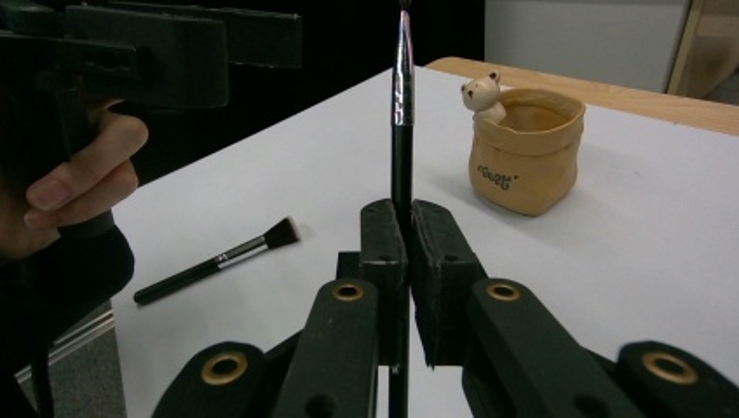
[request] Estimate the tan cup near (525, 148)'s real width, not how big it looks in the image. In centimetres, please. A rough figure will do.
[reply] 8 centimetres.
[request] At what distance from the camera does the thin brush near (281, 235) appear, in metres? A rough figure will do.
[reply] 0.34 metres.
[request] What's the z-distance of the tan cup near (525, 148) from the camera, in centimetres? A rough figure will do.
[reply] 26 centimetres.
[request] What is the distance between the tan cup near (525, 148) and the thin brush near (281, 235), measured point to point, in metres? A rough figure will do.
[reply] 0.21 metres.
